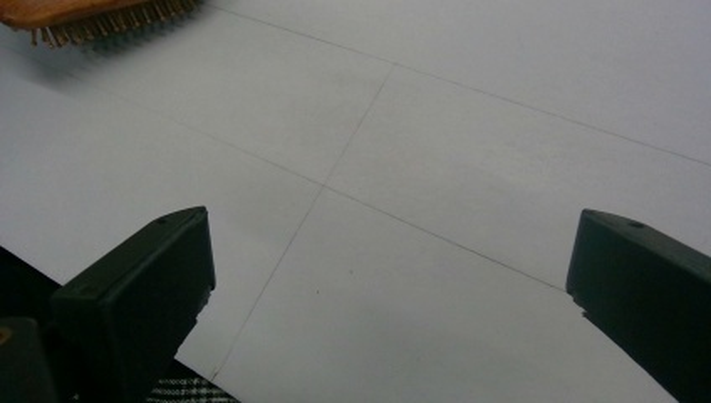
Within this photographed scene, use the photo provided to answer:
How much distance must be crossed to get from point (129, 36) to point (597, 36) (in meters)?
0.314

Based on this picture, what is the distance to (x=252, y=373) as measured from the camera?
0.168 metres

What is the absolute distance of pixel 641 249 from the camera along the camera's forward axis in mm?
70

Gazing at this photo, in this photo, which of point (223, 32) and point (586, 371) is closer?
point (586, 371)

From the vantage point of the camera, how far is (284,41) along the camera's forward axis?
244 millimetres

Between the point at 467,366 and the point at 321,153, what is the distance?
131 millimetres

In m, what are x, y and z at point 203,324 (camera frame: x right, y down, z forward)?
(-0.074, 0.061, 0.178)

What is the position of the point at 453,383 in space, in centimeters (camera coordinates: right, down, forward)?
(4.4, 8.1, 16.1)

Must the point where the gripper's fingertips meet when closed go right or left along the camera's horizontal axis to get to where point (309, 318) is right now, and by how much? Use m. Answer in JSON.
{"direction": "left", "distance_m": 0.031}

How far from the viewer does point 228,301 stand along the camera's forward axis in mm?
182

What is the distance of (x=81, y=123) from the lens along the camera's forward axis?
233 millimetres

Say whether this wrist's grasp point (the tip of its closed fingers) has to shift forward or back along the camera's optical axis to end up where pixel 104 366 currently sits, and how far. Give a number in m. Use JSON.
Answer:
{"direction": "back", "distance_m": 0.052}

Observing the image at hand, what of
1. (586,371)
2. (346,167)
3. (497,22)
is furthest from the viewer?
(497,22)

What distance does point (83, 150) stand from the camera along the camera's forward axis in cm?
22.4

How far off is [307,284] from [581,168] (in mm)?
156

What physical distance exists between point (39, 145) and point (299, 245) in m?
0.185

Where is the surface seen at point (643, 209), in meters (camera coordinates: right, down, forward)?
(0.146, 0.004, 0.184)

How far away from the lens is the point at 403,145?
207 millimetres

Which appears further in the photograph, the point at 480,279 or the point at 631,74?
the point at 631,74

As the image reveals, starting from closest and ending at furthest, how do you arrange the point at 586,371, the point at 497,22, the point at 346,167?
1. the point at 586,371
2. the point at 346,167
3. the point at 497,22

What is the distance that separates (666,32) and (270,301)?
0.281m

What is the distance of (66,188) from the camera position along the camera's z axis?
0.704 feet

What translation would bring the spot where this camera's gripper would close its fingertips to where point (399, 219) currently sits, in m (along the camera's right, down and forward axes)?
(0.015, 0.003, 0.079)

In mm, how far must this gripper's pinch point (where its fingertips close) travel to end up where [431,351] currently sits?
86

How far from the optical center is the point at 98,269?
65mm

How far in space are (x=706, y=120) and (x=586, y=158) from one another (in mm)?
71

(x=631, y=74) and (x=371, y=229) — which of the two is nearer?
(x=371, y=229)
